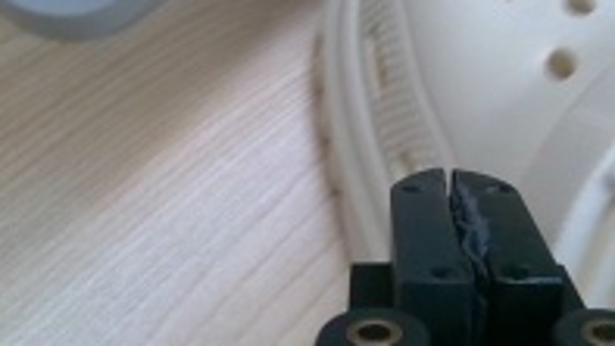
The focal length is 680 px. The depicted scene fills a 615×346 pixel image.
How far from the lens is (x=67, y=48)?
7.87 inches

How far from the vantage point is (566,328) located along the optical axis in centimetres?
7.0

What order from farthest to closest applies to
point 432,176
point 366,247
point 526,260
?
point 366,247, point 432,176, point 526,260

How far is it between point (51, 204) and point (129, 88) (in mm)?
39

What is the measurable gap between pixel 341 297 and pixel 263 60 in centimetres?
7.5

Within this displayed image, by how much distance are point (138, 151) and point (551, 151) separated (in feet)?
0.40

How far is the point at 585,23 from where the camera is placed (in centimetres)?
14.3

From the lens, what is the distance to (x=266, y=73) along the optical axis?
0.20 m

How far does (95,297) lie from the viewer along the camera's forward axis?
173 millimetres

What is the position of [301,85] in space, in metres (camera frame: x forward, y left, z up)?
(0.205, 0.001, 0.026)

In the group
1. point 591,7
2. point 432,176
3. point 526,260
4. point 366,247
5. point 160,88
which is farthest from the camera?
point 160,88

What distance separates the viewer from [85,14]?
0.634 feet

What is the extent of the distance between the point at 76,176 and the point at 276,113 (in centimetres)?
5.7

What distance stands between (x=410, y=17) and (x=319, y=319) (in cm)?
8.0

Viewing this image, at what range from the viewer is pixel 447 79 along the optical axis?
0.479ft

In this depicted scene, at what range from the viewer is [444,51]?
149 mm

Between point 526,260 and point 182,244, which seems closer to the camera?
point 526,260

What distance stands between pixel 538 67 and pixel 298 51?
0.295 feet

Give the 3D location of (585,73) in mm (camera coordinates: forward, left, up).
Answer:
(125, -53, 19)

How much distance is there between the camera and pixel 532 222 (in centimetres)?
8.8

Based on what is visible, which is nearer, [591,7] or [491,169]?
[491,169]

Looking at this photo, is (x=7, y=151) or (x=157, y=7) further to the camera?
(x=157, y=7)

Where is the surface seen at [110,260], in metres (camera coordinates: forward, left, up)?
(0.178, 0.049, -0.023)
